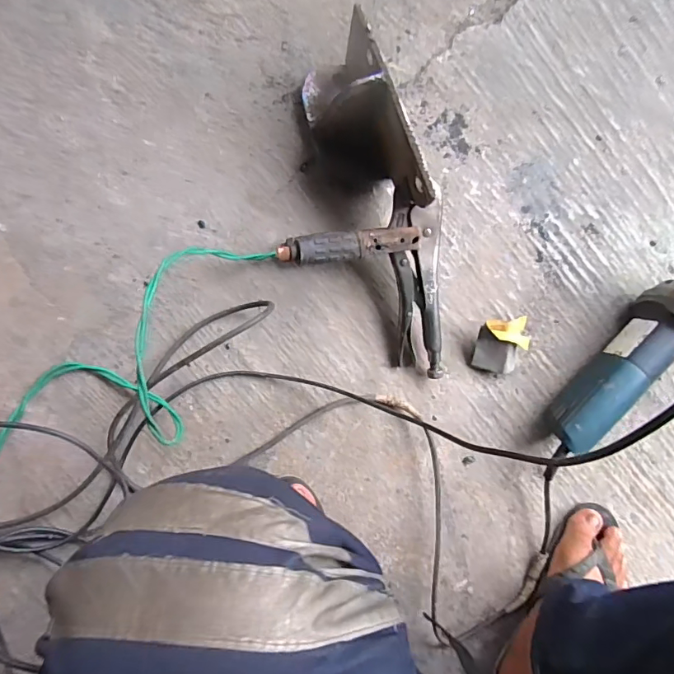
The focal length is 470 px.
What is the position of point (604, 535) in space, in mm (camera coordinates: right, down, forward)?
(317, 235, 582)

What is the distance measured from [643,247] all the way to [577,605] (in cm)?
41.5

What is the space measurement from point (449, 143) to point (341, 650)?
20.27 inches

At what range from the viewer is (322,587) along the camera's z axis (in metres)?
0.180

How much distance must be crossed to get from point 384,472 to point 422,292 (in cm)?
21.0

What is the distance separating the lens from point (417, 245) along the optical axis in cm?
48.1

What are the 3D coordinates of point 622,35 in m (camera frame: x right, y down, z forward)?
(0.346, -0.367, 0.578)

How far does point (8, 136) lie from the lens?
455 millimetres

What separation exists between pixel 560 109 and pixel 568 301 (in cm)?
22.9

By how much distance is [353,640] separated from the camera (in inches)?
7.14

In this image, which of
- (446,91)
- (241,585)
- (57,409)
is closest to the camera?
(241,585)

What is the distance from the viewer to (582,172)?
1.882 ft

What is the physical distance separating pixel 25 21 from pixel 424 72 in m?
0.416

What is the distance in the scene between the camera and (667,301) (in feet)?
1.763

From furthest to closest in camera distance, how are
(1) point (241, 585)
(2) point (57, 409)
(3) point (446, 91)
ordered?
(3) point (446, 91) > (2) point (57, 409) > (1) point (241, 585)

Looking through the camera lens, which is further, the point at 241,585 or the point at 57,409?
the point at 57,409

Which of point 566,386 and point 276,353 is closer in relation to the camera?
point 276,353

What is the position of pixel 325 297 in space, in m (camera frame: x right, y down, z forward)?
(-0.014, -0.045, 0.524)

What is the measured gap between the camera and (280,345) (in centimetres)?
51.7

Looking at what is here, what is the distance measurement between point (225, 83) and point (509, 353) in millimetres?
427

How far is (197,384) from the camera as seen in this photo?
1.642 feet

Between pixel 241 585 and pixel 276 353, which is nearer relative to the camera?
pixel 241 585

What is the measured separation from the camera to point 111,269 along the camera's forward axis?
477 millimetres
